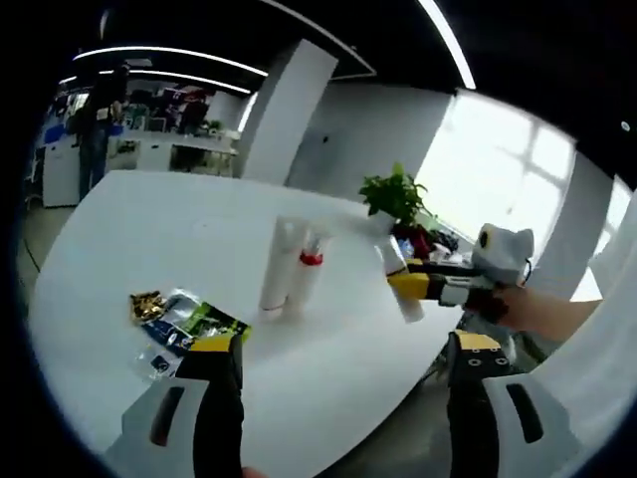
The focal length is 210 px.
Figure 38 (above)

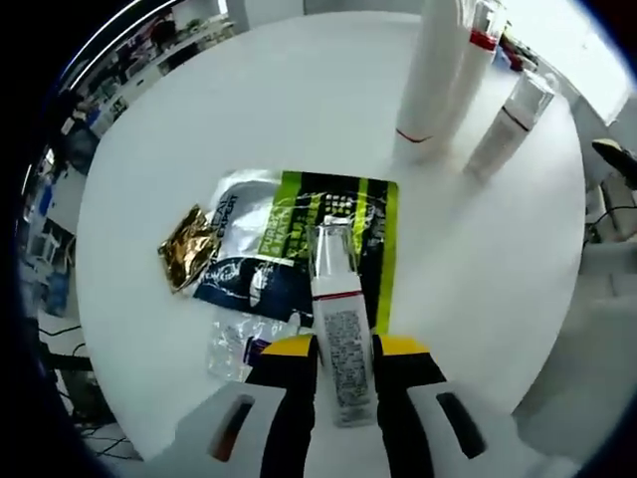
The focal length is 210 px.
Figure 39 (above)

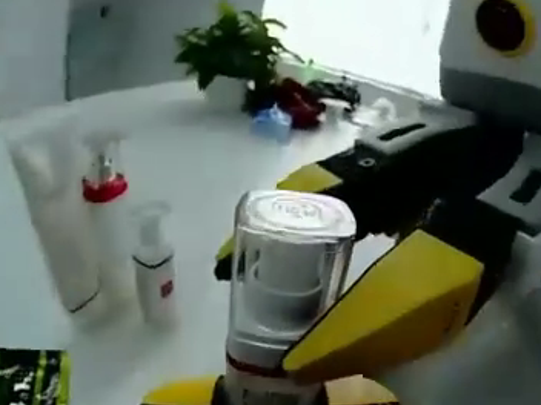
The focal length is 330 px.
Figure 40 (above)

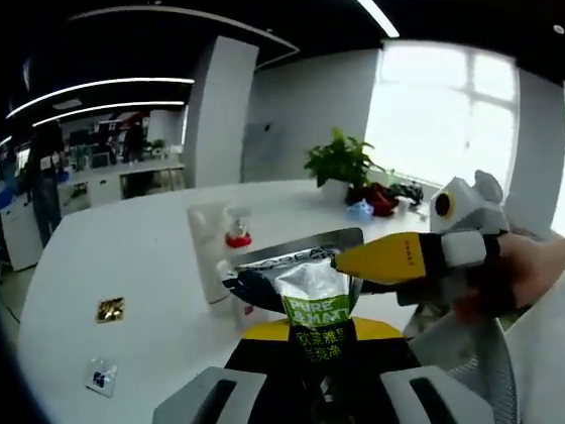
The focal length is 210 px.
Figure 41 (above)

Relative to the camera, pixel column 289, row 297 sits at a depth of 101 millimetres.
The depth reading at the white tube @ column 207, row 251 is 279 millimetres.
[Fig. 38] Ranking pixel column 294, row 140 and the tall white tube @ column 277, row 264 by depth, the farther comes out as pixel column 294, row 140.
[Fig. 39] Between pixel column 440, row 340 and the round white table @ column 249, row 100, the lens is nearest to pixel column 440, row 340.
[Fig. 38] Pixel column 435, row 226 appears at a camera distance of 1631 millimetres.
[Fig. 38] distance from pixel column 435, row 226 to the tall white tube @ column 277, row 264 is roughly 1630 millimetres
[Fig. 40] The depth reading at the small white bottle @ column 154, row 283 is 241 millimetres.
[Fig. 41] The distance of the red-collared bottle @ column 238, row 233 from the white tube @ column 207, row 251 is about 55 millimetres.
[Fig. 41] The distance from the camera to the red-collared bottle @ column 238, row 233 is 310 millimetres.
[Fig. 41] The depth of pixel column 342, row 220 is 825 millimetres.
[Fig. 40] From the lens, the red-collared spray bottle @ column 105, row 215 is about 240 millimetres away.
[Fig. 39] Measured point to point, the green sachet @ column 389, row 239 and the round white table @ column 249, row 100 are 258 millimetres apart.
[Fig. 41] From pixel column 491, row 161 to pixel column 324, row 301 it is 2322 millimetres.
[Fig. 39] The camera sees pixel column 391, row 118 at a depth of 194 millimetres.
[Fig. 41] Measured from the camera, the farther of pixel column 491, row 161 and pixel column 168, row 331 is pixel column 491, row 161.
